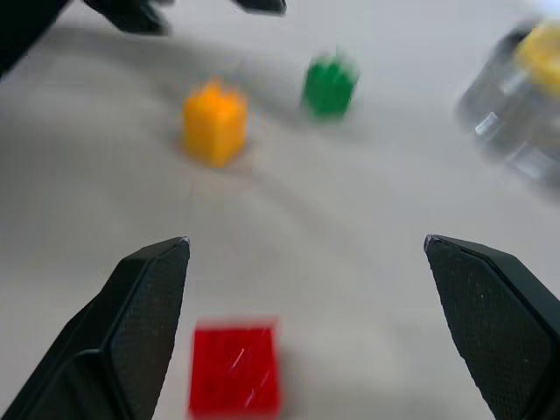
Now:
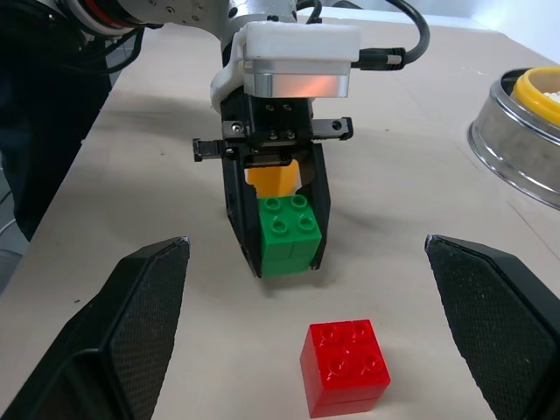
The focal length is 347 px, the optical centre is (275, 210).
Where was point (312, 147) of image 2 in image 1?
moved
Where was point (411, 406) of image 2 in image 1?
out of view
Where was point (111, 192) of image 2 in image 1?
[25, 150]
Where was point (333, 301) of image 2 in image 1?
[262, 294]
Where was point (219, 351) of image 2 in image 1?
hidden
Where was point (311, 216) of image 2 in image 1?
moved
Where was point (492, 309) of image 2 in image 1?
on the gripper
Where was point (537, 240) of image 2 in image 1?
[519, 232]
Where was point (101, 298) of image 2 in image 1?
on the gripper
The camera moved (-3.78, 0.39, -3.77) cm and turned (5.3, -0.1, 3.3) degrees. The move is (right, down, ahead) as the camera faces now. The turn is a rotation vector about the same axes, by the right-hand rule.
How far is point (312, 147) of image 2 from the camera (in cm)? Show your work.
Match in image 1: it moved, so can't triangulate
Depth by eye ≈ 20.5 cm
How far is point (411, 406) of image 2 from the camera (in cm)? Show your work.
Match in image 1: out of view, so can't triangulate
Depth by eye ≈ 16.5 cm
